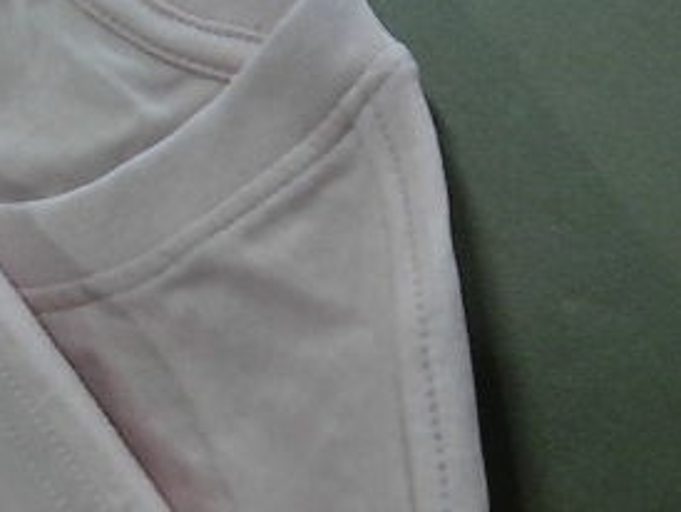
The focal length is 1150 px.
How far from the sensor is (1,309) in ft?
0.682

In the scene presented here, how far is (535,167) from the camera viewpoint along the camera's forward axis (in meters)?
0.187

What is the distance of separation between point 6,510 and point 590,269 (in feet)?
0.362

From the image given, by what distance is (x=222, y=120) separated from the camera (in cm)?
20.3

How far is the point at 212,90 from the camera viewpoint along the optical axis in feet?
0.670

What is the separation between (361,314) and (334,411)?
1.7cm

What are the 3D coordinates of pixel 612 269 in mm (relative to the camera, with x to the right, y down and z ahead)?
(43, 2, 180)

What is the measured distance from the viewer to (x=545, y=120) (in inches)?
7.38

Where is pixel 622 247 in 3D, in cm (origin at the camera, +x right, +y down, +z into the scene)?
(4.4, -0.1, 18.0)

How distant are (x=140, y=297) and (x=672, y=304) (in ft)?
0.295

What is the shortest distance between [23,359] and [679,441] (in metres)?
0.113

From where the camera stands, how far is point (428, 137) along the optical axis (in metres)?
0.191

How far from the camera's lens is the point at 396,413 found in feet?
0.606

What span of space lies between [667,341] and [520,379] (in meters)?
0.023

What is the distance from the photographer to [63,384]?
0.200 m

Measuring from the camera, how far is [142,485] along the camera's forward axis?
19.3 cm

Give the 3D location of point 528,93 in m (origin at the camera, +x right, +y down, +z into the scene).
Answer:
(0.030, -0.026, 0.189)

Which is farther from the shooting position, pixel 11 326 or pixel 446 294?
pixel 11 326

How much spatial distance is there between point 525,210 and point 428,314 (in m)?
0.023

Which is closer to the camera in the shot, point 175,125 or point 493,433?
point 493,433
